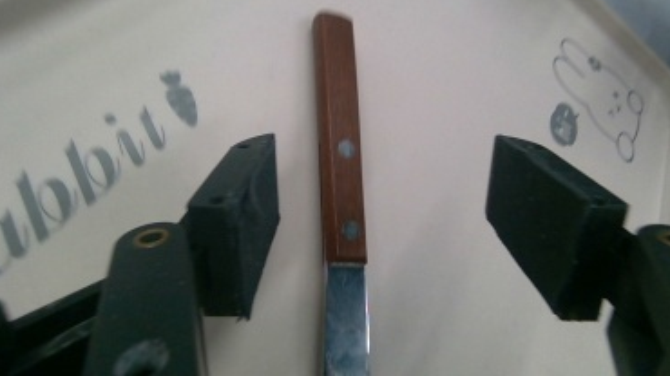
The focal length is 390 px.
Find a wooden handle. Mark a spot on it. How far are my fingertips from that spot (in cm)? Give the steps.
Where the fingertips would meet: at (379, 166), depth ≈ 11.2 cm
Wooden handle: at (337, 114), depth ≈ 14.1 cm
Ahead = object depth - fingertip depth = 14.1 - 11.2 = 2.9 cm
Right of the fingertips ≈ -1.2 cm
Down from the fingertips ≈ -1.8 cm
Straight-line distance = sqrt(ahead^2 + right^2 + down^2) = sqrt(2.9^2 + (-1.2)^2 + (-1.8)^2) = 3.6 cm
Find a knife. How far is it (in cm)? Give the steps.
Pixel: (343, 212)
Opposite edges: (322, 194), (361, 193)
Apparent size = sqrt((361 - 322)^2 + (194 - 193)^2) = 39 px
Real size ≈ 1.3 cm
Depth = focal length * real size / apparent size = 390 * 1.3 / 39 = 13.0 cm
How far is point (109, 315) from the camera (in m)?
0.049
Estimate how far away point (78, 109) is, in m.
0.113
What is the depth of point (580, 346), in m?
0.158
